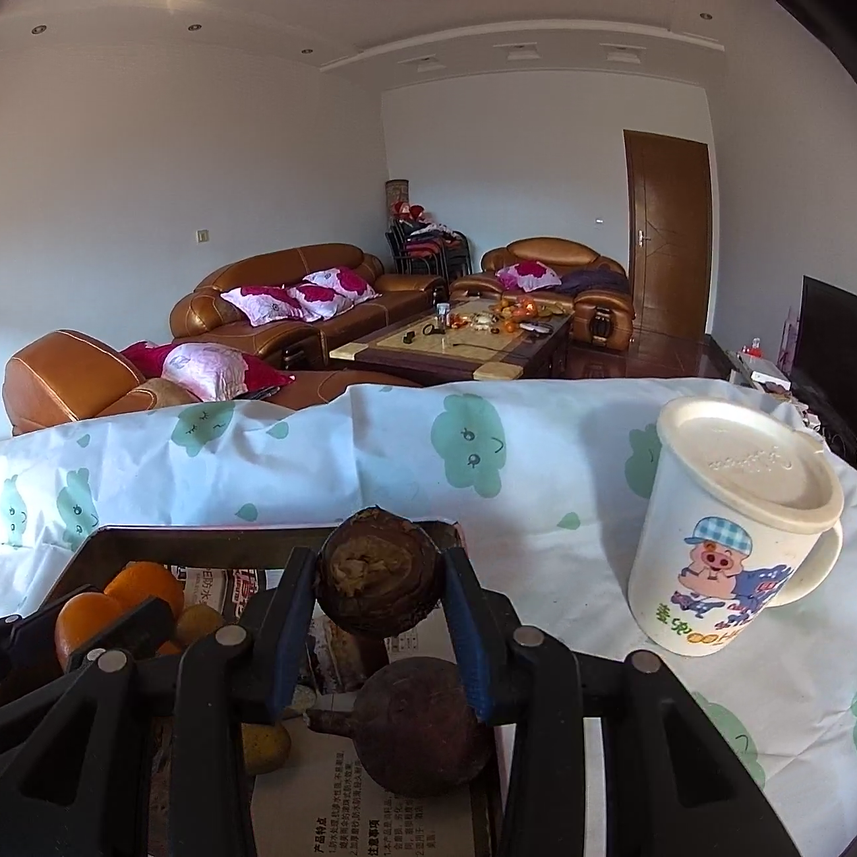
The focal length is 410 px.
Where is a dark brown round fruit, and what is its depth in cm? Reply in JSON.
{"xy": [378, 581], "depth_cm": 10.3}
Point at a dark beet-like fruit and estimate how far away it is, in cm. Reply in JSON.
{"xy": [417, 729], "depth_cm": 9.4}
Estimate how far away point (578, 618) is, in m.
0.167
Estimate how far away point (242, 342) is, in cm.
191.3
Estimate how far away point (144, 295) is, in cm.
212.5
